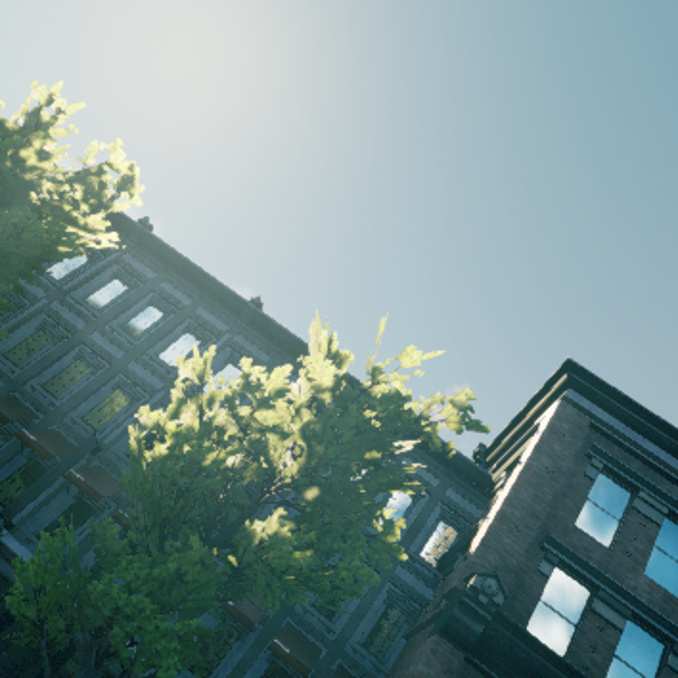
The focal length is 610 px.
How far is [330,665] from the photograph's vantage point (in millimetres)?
14739

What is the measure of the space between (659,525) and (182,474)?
37.7 ft

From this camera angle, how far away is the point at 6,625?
45.7 feet

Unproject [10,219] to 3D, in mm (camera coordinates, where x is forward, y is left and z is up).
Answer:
(13121, 6948, 2477)

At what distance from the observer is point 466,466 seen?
18464 millimetres

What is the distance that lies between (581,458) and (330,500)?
775 cm

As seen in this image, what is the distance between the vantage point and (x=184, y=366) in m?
11.3

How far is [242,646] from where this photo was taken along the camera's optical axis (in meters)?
14.8

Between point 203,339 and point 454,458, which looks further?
point 203,339

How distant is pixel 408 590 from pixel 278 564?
27.0ft

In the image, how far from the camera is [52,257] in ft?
48.6

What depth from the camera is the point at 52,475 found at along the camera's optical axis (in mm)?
15580

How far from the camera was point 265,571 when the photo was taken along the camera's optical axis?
9.55 meters

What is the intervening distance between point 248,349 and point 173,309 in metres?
2.86

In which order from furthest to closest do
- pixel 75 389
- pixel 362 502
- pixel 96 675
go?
1. pixel 75 389
2. pixel 362 502
3. pixel 96 675

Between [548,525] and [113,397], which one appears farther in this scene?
[113,397]

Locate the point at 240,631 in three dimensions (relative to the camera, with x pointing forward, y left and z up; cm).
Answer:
(1494, 247, -737)

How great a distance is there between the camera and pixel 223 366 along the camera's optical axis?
64.1 feet

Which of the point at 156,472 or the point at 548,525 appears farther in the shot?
the point at 548,525

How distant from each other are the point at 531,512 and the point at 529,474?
3.16 ft

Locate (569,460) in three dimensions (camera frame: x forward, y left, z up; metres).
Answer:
(14.77, -5.62, -3.01)

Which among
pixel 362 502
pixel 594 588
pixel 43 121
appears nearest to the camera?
pixel 362 502

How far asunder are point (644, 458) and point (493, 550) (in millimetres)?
5270
